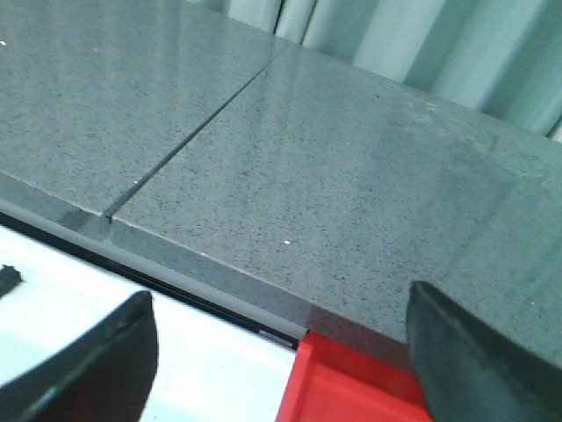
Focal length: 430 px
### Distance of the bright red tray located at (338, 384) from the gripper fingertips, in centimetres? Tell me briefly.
Something like 37.6 centimetres.

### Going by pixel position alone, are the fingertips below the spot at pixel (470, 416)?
No.

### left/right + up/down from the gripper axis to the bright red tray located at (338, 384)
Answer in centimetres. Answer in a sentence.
Go 5.8 centimetres right and 26.6 centimetres down.

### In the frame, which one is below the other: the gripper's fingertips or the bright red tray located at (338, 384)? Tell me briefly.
The bright red tray located at (338, 384) appears below the gripper's fingertips in the frame.

